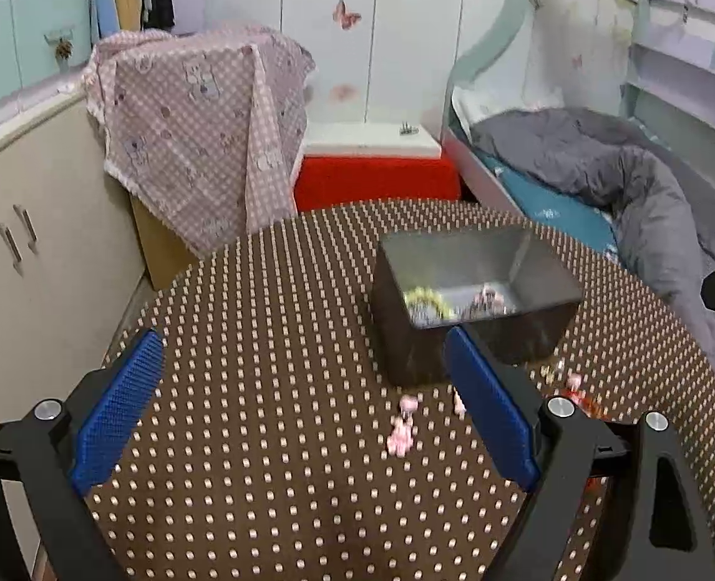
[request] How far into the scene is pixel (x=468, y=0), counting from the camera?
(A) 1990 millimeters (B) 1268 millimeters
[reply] (B) 1268 millimeters
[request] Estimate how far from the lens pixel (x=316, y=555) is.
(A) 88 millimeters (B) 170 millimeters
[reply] (B) 170 millimeters
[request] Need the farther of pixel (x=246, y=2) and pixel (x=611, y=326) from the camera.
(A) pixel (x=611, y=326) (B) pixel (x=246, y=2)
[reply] (B) pixel (x=246, y=2)
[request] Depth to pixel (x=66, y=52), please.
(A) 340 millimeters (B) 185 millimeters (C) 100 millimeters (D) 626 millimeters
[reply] (D) 626 millimeters
